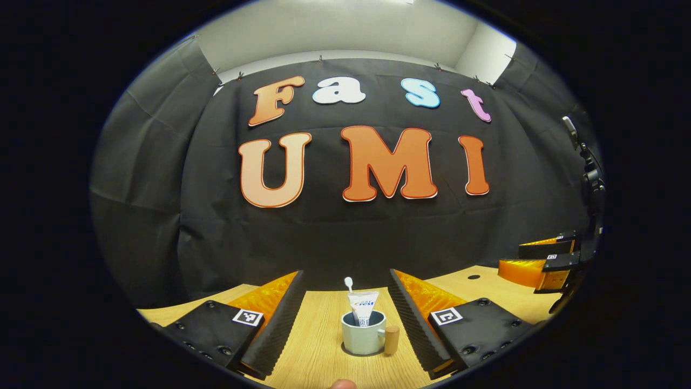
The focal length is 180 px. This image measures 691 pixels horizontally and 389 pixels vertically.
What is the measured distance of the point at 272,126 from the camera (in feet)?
2.16

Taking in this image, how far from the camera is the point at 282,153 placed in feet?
2.09

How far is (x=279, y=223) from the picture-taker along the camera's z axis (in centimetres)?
61.4

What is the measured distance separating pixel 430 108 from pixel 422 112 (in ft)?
0.23

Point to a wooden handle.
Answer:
[391, 339]

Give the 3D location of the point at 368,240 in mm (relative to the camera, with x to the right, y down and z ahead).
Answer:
(89, 187, 621)

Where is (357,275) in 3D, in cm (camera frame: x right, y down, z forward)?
(5.1, 35.6, 61.7)

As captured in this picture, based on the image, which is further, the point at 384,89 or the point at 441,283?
the point at 384,89

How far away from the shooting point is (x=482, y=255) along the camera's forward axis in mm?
615

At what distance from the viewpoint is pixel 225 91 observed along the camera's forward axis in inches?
26.85

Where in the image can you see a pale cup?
[363,339]

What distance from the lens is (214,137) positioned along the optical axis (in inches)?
24.69

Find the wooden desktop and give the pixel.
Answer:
(318, 350)

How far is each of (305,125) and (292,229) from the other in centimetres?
48.7

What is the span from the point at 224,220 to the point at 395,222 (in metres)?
0.72

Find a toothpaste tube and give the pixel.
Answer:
(362,309)

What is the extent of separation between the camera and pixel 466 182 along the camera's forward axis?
62.5 cm

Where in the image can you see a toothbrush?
(349,282)

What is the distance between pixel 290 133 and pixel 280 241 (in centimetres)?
50.2

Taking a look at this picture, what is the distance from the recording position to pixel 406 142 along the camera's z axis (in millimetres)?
635
